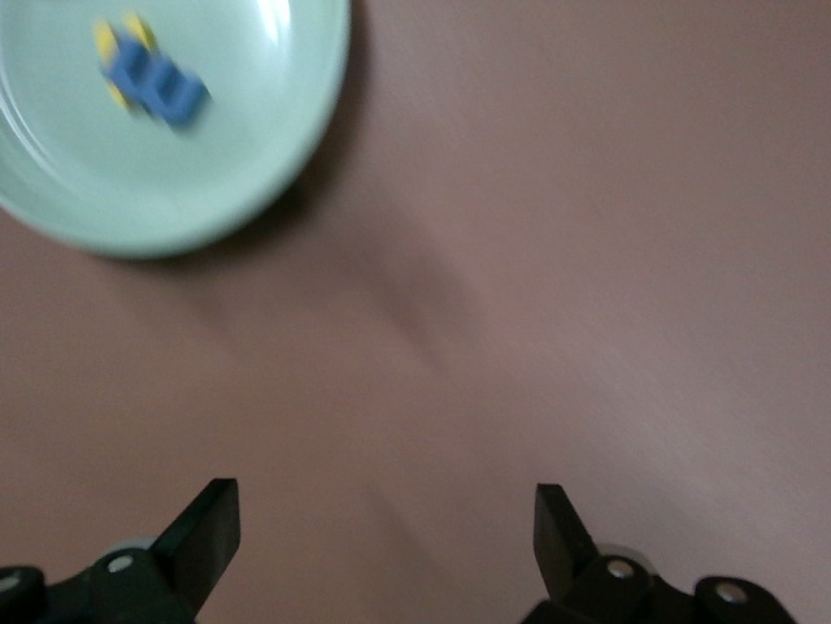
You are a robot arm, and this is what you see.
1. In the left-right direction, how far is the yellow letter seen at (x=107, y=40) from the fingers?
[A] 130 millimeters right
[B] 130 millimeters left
B
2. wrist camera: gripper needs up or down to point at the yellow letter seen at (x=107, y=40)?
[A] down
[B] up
B
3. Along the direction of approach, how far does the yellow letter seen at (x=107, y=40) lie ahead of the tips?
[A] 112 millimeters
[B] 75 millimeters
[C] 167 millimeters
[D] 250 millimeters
B
